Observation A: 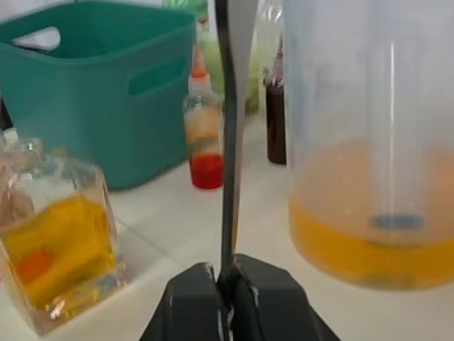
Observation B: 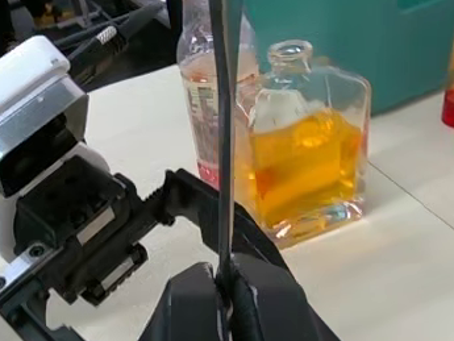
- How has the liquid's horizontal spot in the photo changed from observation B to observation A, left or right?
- Left
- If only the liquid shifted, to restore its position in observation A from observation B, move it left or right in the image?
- Left
